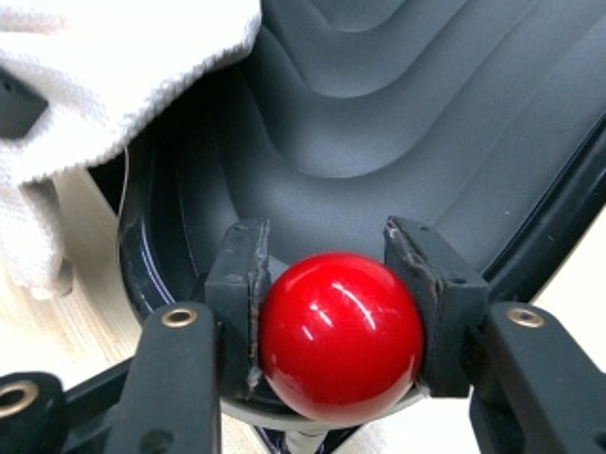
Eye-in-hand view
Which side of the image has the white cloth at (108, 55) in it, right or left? Left.
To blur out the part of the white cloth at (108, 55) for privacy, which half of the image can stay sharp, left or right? Right.
